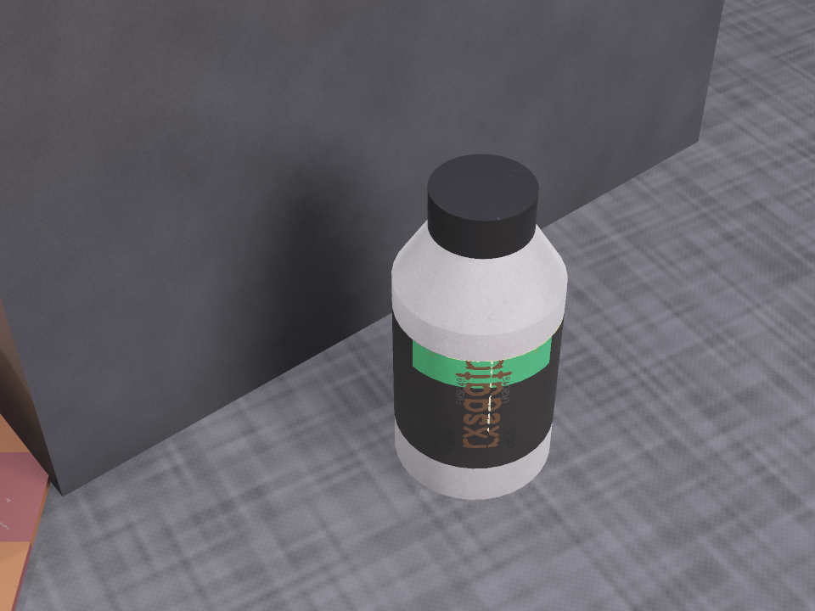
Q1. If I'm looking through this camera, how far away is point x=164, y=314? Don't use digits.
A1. Thirty-seven centimetres

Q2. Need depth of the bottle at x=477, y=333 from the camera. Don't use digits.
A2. Thirty-three centimetres

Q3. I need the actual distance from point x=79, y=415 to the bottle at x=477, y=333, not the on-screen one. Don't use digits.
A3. Thirteen centimetres

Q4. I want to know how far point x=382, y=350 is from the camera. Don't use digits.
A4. Forty-three centimetres

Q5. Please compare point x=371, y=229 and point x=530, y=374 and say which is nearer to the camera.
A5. Point x=530, y=374

